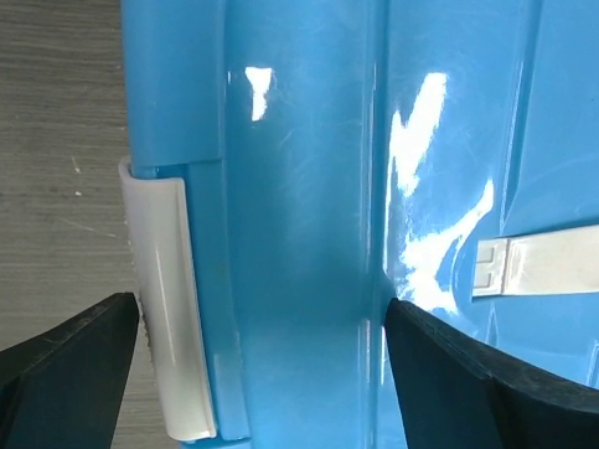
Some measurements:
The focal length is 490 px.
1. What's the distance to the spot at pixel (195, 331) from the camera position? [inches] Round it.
About 5in from the camera.
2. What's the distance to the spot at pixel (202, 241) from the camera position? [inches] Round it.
About 5in from the camera.
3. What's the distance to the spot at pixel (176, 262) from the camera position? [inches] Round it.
About 5in from the camera.
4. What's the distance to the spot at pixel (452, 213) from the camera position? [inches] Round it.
About 6in from the camera.
